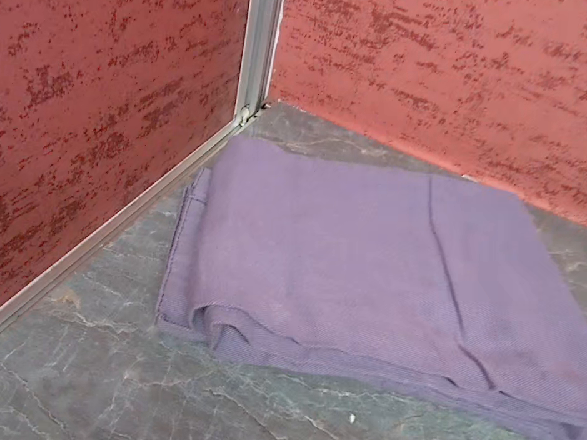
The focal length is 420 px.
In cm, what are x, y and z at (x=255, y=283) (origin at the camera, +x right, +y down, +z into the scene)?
(-2.9, 4.4, 30.3)

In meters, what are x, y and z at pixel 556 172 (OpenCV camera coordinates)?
(0.301, -0.047, 0.554)

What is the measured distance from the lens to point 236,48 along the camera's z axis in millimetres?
572

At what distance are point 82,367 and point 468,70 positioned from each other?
50.1 cm

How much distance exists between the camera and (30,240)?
1.106ft

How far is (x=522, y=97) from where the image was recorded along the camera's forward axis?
0.53 metres

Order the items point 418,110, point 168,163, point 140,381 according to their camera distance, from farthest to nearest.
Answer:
point 418,110 > point 168,163 > point 140,381

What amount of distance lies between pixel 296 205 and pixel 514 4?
0.992 feet

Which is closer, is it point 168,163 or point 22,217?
point 22,217

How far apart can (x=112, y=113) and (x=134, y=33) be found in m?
0.07

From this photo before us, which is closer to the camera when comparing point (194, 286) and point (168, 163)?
point (194, 286)

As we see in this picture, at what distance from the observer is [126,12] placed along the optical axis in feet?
1.17

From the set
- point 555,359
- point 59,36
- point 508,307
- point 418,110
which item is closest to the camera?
point 59,36

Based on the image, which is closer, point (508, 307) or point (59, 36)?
point (59, 36)

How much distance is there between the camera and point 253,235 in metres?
0.35

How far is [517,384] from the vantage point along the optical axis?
311 millimetres

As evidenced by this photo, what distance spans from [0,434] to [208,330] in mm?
137

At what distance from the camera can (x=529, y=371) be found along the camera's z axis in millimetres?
325

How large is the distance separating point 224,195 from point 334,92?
0.973ft

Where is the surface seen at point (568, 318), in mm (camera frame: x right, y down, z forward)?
(229, 81, 387)

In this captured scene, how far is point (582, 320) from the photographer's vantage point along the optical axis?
0.39 meters

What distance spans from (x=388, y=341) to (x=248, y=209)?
154 millimetres

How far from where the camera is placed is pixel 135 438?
0.774ft
